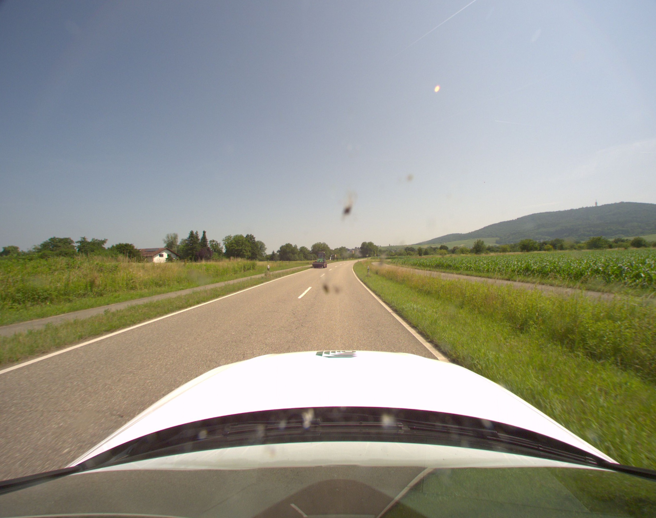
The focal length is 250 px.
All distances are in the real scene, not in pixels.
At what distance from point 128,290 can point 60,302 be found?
314 cm

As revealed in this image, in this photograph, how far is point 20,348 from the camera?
3.88 m

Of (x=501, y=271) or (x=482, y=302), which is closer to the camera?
(x=482, y=302)

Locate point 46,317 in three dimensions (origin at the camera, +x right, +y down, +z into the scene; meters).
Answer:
(-8.99, 1.85, 7.71)

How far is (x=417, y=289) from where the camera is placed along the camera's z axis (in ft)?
34.6

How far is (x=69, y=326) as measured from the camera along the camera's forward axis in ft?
18.5

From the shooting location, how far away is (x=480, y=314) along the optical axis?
20.6ft

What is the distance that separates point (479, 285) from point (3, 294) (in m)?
15.6

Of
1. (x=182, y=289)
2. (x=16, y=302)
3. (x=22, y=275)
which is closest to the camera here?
(x=16, y=302)

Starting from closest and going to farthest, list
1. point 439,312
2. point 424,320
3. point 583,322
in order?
point 583,322
point 424,320
point 439,312

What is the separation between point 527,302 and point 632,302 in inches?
60.7

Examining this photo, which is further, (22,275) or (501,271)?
(501,271)

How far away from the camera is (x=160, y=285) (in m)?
15.0

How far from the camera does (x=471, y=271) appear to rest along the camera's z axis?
59.8 ft

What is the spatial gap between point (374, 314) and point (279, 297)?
467cm

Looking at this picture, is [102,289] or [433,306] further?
[102,289]

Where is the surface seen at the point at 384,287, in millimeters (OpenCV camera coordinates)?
(2506, 1418, 11813)

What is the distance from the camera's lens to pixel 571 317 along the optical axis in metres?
4.10

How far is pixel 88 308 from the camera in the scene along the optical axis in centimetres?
900

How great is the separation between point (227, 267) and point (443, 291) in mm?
21343

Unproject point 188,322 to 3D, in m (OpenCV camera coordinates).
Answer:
(-3.59, 1.59, 6.11)

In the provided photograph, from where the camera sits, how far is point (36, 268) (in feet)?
33.1

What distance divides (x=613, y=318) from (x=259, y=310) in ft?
24.2
